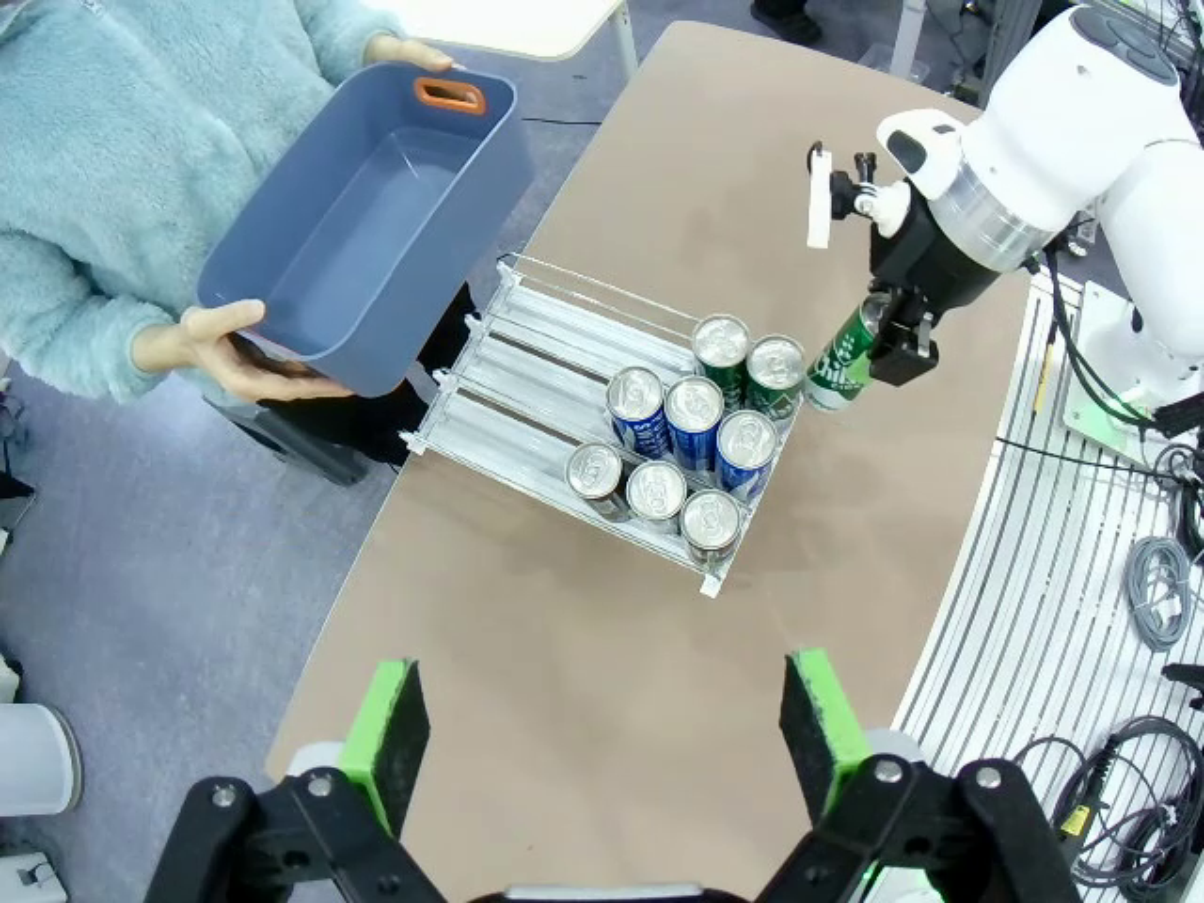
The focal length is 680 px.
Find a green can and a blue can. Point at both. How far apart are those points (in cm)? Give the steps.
Green can: pixel (721, 337), depth ≈ 58.7 cm
Blue can: pixel (697, 399), depth ≈ 57.3 cm
Difference in the image plane ≈ 6.2 cm
Depth difference = 58.7 - 57.3 = 1.4 cm
Distance = √(difference in the image plane² + depth difference²) = √(6.2² + 1.4²) = 6.4 cm
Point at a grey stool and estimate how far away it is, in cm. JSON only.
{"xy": [348, 471], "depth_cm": 167.3}
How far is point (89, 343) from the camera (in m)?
0.491
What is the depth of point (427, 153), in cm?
60.0
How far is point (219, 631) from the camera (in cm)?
166.5
